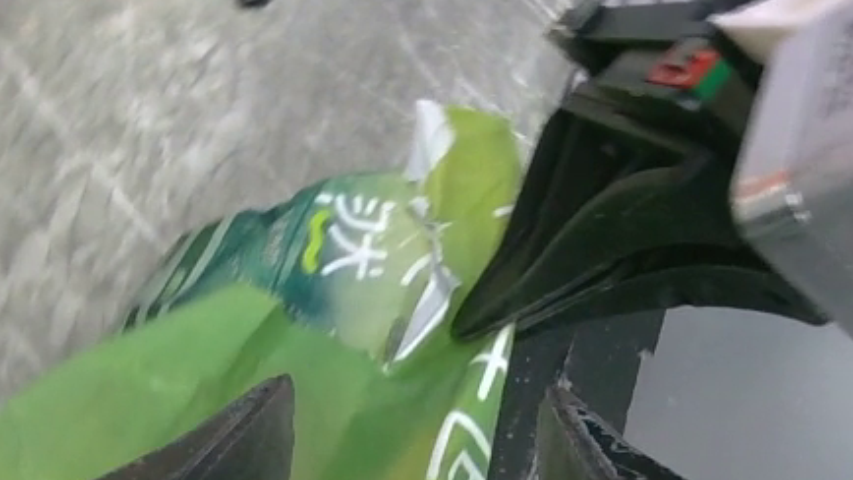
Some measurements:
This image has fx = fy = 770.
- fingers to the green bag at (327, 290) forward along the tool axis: 8.9cm
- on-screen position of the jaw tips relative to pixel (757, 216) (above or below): below
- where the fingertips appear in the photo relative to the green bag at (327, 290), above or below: below
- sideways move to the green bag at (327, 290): left by 3.5cm
